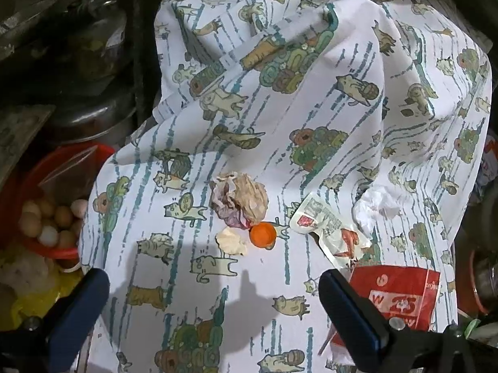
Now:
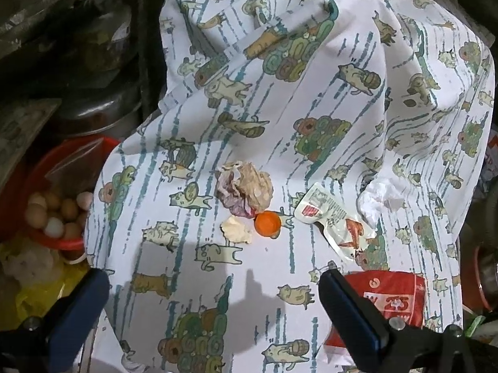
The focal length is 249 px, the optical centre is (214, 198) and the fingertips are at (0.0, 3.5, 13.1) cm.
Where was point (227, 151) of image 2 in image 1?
[222, 161]
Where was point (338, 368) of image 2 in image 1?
out of view
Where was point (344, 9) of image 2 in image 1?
[344, 19]
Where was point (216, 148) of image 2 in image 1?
[211, 158]
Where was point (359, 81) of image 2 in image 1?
[356, 92]
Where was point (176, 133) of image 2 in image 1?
[171, 144]
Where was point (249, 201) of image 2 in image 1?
[244, 213]
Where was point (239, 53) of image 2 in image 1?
[235, 63]
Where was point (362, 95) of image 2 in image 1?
[359, 106]
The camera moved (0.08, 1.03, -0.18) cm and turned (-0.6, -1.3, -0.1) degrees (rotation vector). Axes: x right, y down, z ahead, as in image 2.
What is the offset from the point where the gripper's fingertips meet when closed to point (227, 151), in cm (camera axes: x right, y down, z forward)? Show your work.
Match in image 1: (222, 161)
Lens distortion: small
Corrected for the turn = (222, 161) rotated by (0.6, 1.3, 0.1) degrees = (228, 158)
Disparity in y = 158 - 151 = 7 px, too small to triangulate
Depth by eye ≈ 29.1 cm
Right of the camera = (x - centre x) × depth / focal length = (227 - 214) × 29.1 / 249 = 1.5 cm
Down from the camera = (y - centre y) × depth / focal length = (151 - 198) × 29.1 / 249 = -5.5 cm
Offset = (right, down, depth) - fingertips = (1.5, -5.5, 29.1) - (0.0, 3.5, 13.1) = (1.5, -9.0, 16.0) cm
Between the fingers? no
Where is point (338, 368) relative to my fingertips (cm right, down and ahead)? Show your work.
Match in image 1: out of view, so can't triangulate
Depth by eye ≈ 20.4 cm
Right of the camera ≈ 13.9 cm
Down from the camera ≈ 19.1 cm
Offset = (right, down, depth) - fingertips = (13.9, 19.1, 20.4) - (0.0, 3.5, 13.1) = (13.9, 15.6, 7.3) cm
Between the fingers? no
